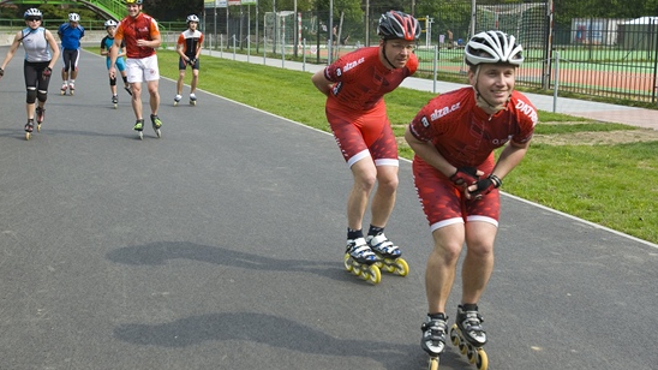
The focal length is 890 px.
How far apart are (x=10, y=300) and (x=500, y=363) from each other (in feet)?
11.1

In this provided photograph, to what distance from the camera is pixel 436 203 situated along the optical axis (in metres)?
5.12

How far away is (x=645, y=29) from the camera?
21.2 metres

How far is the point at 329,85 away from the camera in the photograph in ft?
23.7

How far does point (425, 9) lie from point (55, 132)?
25.7m

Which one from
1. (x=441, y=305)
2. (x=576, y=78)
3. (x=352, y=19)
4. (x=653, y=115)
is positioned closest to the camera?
(x=441, y=305)

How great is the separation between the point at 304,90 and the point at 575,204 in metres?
18.2

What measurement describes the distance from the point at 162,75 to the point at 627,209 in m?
27.1

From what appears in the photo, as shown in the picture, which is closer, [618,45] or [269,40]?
[618,45]

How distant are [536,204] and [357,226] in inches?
144

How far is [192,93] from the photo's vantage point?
21.3 m

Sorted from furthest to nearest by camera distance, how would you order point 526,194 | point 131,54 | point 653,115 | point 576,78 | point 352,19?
point 352,19 → point 576,78 → point 653,115 → point 131,54 → point 526,194

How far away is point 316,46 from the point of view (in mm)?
47067

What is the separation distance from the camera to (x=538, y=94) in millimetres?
25437

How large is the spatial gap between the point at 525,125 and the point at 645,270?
284cm

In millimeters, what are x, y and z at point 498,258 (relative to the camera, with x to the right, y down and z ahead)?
(1433, 623, 7535)

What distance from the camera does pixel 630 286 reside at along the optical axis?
6738 millimetres

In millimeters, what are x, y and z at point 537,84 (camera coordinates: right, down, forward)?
(6269, -3017, 26873)

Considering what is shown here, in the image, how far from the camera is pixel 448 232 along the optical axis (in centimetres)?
500

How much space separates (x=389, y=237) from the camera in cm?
824

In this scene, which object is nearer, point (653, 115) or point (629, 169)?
point (629, 169)

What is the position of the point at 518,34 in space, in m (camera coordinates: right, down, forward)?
(5.77, -4.60, 27.25)

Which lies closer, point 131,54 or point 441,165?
point 441,165
